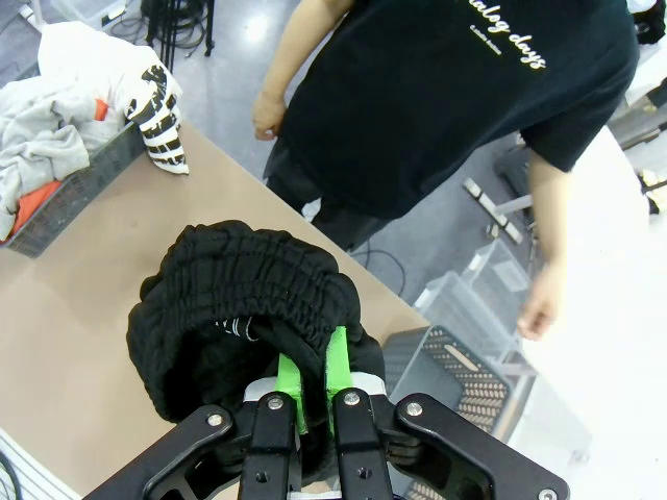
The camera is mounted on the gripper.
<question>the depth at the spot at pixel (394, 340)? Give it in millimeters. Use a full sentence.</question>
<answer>The estimated depth of the spot at pixel (394, 340) from the camera is 626 millimeters.</answer>
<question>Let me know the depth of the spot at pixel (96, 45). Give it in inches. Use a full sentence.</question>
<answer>The spot at pixel (96, 45) appears at a camera distance of 16.1 inches.</answer>
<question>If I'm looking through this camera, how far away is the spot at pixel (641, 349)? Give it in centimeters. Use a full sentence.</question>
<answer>In camera coordinates, the spot at pixel (641, 349) has a depth of 139.2 centimeters.</answer>
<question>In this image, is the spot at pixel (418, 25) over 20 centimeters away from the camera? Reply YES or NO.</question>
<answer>YES</answer>
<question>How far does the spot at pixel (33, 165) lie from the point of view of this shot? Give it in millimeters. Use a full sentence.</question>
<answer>Relative to the camera, the spot at pixel (33, 165) sits at a depth of 339 millimeters.</answer>
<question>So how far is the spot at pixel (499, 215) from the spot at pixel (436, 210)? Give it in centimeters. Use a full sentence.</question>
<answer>As the crow flies, the spot at pixel (499, 215) to the spot at pixel (436, 210) is 45.1 centimeters.</answer>
